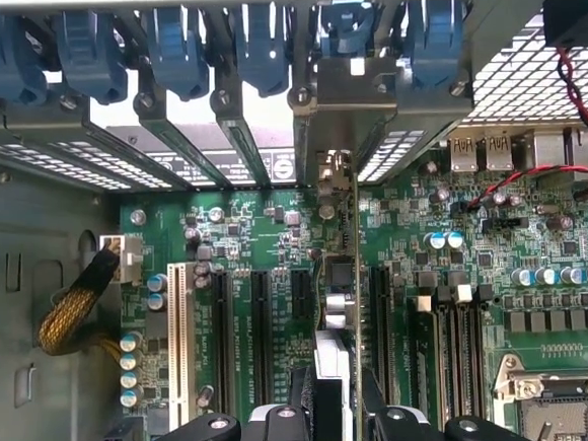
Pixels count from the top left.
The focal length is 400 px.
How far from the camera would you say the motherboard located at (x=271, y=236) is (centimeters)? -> 21.3 centimeters.
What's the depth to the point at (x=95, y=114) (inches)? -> 4.2 inches.
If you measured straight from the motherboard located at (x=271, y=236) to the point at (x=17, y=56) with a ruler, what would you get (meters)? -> 0.139 meters.
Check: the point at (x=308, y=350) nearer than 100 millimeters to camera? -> No.
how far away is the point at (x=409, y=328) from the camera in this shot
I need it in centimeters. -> 20.6 centimeters.
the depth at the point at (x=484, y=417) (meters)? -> 0.199 meters.
